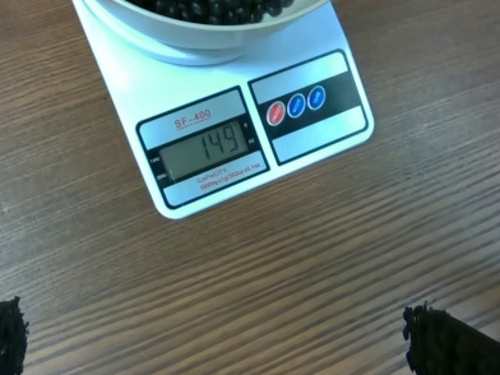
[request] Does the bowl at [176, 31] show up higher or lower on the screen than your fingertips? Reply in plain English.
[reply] In the photo, the bowl at [176, 31] appears higher than the fingertips.
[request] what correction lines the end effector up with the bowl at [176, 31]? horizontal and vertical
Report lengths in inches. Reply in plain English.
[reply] 0.8 inches left and 2.1 inches up.
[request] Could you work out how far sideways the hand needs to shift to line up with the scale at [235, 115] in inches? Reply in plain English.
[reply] About 0.2 inches right, I think.
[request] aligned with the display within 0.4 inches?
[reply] no
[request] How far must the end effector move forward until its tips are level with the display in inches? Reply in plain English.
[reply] 6.5 inches along the approach axis.
